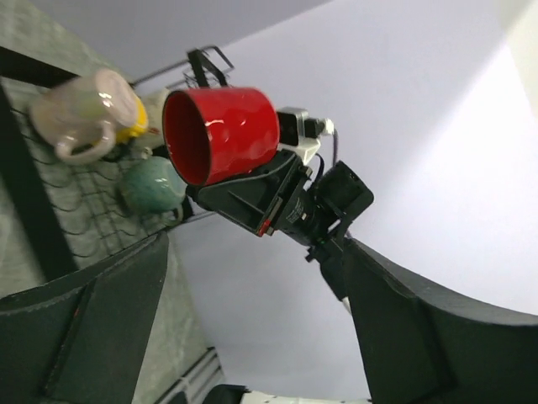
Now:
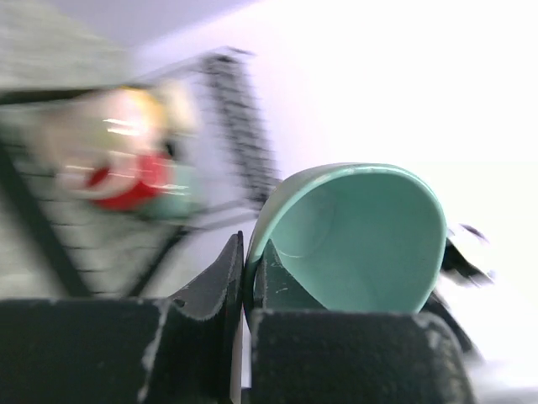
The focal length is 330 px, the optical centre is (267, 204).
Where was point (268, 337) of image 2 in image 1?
on the gripper
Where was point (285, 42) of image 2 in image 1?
[265, 67]
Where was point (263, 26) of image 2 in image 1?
[245, 55]
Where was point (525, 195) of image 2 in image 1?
[508, 195]
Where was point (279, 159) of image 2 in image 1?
hidden
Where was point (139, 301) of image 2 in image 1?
on the gripper
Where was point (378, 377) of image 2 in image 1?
on the gripper
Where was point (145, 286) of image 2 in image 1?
hidden
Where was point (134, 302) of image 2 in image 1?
on the gripper
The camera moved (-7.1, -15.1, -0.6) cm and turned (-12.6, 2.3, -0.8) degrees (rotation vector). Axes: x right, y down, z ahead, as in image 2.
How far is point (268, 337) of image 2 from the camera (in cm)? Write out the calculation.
Same point in image 1: it moves with the camera, so can't triangulate
Depth by eye ~ 3.2 cm
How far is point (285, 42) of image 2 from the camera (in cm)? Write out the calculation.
Same point in image 1: (265, 67)
Lens distortion: small
Without the rotation = (265, 67) rotated by (12.6, -2.3, 0.8) degrees = (253, -29)
Shift in y = -29 - 42 = -71 px
Pixels from centre = -29 - 204 = -233 px
Depth = (focal length * move down - pixels from centre * move ahead) / shift = (330 * (-15.1) - (-233) * (-0.6)) / (-71) = (-4983 - 139.8) / (-71) = -5122.8 / (-71) = 72.2 cm
